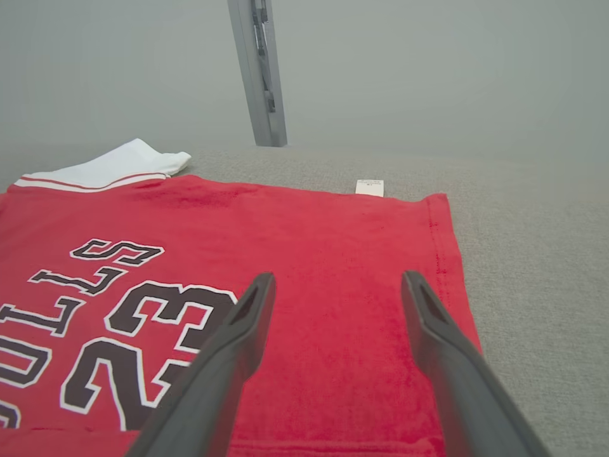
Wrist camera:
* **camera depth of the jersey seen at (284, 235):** 24 cm
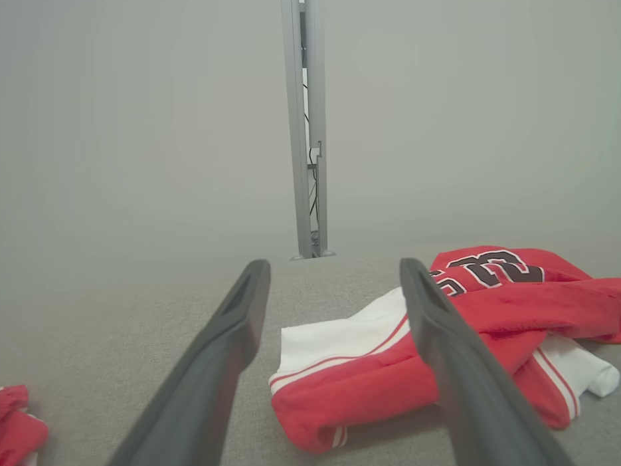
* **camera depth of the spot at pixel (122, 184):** 66 cm
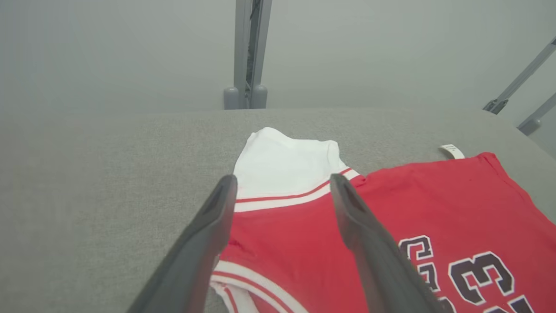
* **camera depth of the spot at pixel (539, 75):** 75 cm
